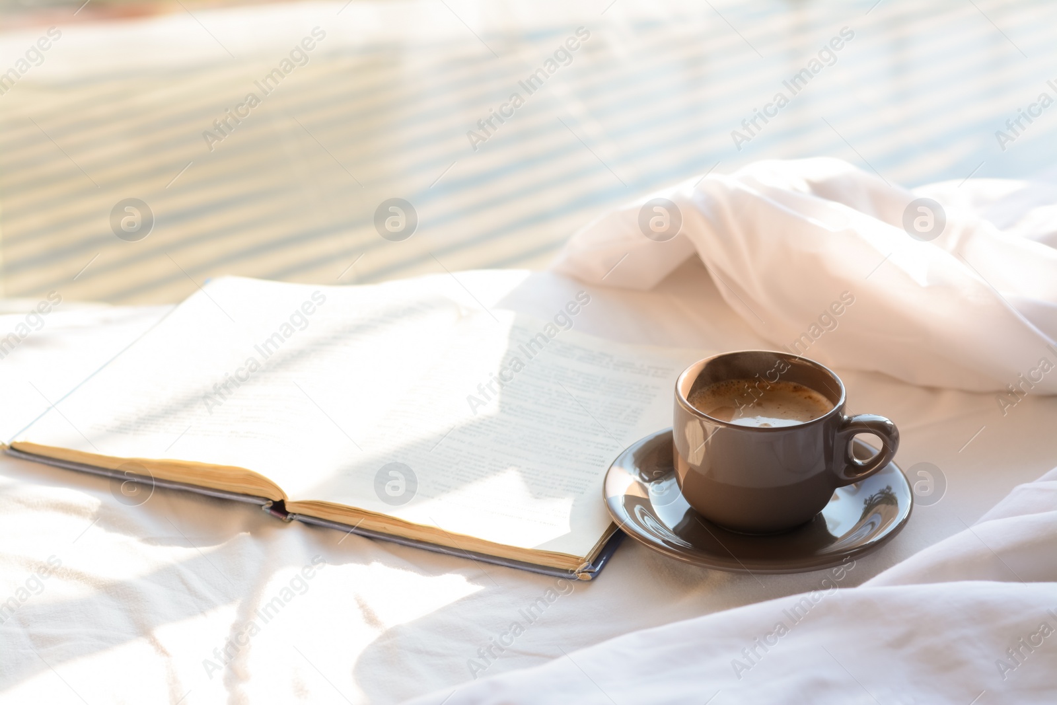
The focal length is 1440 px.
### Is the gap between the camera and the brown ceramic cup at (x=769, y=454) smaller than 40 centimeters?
no

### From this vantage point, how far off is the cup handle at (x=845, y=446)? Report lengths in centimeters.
The cup handle at (x=845, y=446) sits about 56.8 centimeters away.

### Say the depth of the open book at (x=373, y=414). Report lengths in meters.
Approximately 0.676 meters.

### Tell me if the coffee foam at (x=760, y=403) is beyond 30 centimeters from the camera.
yes

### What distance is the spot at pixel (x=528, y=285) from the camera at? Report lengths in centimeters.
I'd say 80.0 centimeters.

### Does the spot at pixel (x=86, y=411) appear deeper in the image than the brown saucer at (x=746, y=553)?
yes

